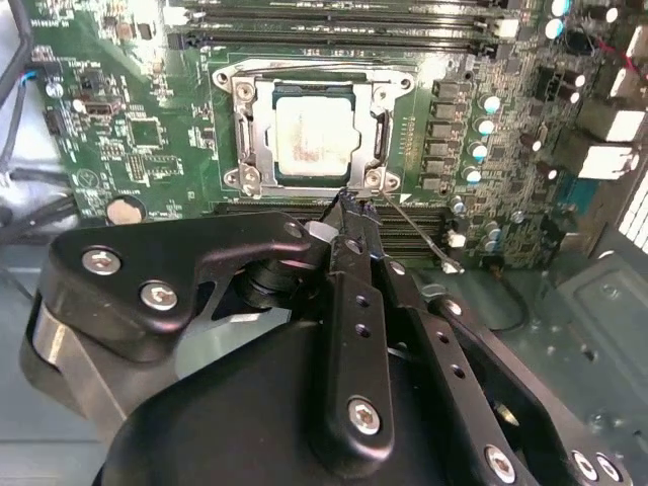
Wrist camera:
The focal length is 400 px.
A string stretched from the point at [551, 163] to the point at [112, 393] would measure twenty-four centimetres.
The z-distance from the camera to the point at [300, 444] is six centimetres.
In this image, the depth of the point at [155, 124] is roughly twenty-two centimetres.
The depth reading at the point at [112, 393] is six centimetres.
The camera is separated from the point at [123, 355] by seven centimetres.
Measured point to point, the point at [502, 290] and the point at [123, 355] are twenty-four centimetres apart.
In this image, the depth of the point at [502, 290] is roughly twenty-six centimetres.
